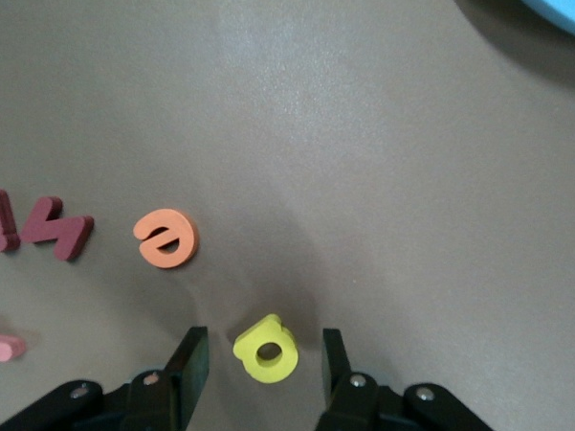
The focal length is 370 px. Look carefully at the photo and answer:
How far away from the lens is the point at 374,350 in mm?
166

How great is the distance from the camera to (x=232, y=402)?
0.17 m

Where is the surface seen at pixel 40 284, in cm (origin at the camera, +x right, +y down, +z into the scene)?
(-11.3, 3.2, 16.9)

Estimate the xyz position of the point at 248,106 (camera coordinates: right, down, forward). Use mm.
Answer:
(-17, -48, 164)

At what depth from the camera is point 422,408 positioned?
101mm

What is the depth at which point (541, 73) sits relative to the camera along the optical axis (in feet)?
0.53

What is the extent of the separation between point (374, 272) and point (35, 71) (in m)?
0.18

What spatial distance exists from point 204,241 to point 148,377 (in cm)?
6.4

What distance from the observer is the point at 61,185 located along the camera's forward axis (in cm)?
16.7

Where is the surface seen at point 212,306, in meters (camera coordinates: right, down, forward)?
(-0.034, 0.041, 0.167)

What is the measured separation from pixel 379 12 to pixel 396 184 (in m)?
0.08

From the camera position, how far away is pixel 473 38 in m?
0.16

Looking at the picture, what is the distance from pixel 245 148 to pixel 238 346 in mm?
86

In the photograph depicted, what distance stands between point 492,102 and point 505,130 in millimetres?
14

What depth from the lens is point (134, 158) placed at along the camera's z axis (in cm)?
16.6

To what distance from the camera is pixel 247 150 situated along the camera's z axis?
0.540 feet

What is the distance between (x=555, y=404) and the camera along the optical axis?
0.17 meters

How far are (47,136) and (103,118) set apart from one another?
0.03m
